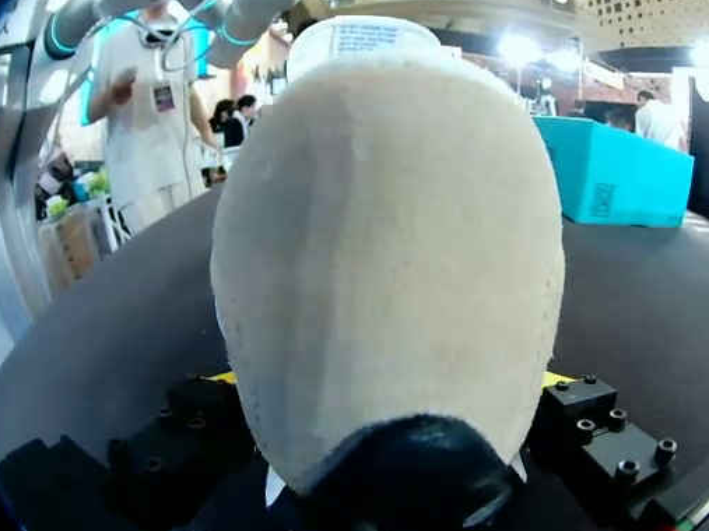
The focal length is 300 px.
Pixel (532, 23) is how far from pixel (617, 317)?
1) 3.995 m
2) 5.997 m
2)
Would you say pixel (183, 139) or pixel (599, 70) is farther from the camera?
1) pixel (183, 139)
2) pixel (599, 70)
2)
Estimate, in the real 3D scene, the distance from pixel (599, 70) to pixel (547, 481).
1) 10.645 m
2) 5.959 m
2)
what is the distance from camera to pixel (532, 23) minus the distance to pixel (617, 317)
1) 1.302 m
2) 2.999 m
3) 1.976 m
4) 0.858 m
2)
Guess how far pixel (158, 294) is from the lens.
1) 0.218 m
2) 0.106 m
1)
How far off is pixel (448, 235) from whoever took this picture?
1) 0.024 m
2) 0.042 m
2)
